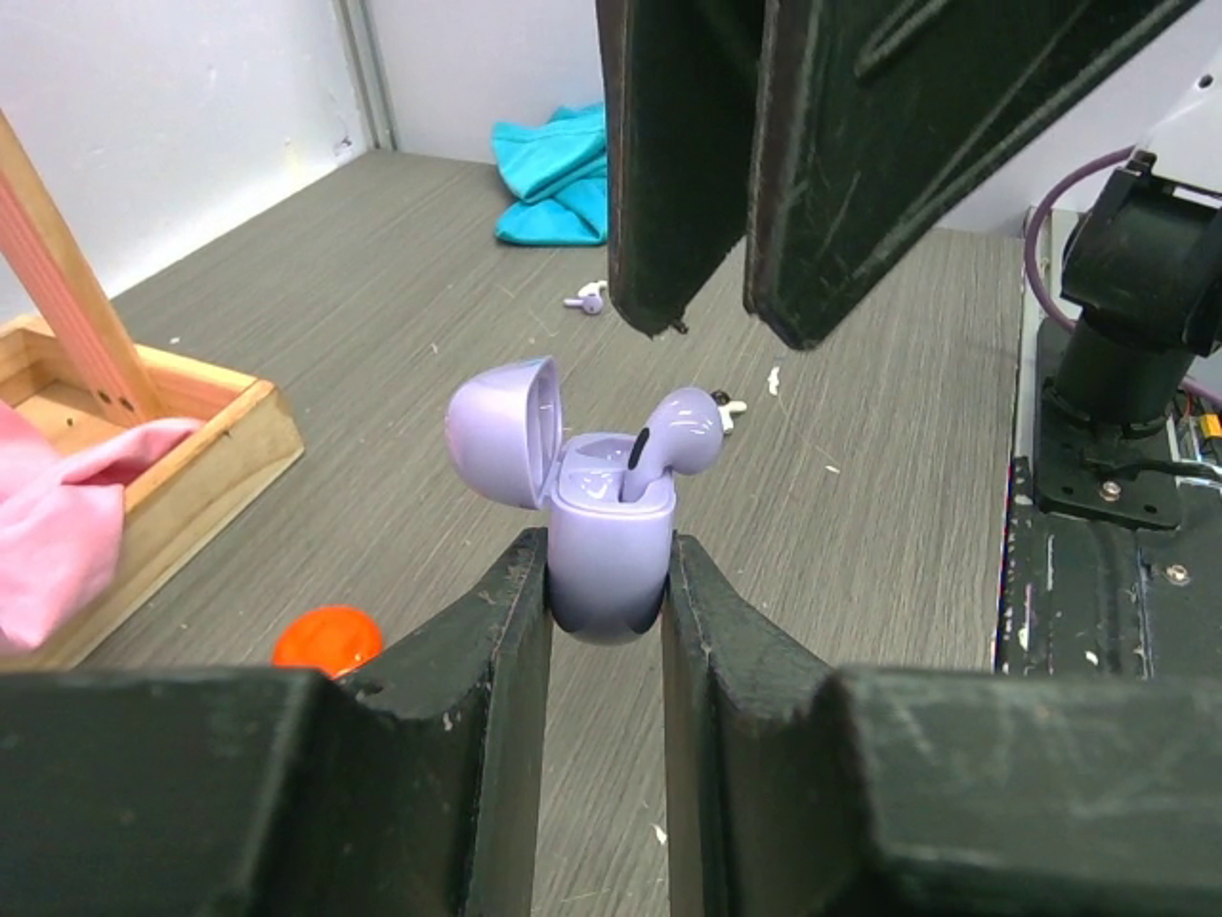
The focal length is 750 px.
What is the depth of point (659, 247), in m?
0.138
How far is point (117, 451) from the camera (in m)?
0.384
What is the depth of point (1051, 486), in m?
0.413
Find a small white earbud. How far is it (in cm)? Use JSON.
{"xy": [592, 297], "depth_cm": 58.5}
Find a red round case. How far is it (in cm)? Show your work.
Location: (325, 637)
Opposite edges: (275, 641), (382, 641)
Span in the image = 382 - 275 = 107 px
Physical span ≈ 4.9 cm
Depth = focal length * physical span / span in the image = 750 * 4.9 / 107 = 34.3 cm
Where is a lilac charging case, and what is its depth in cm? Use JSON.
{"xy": [608, 574], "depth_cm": 11.4}
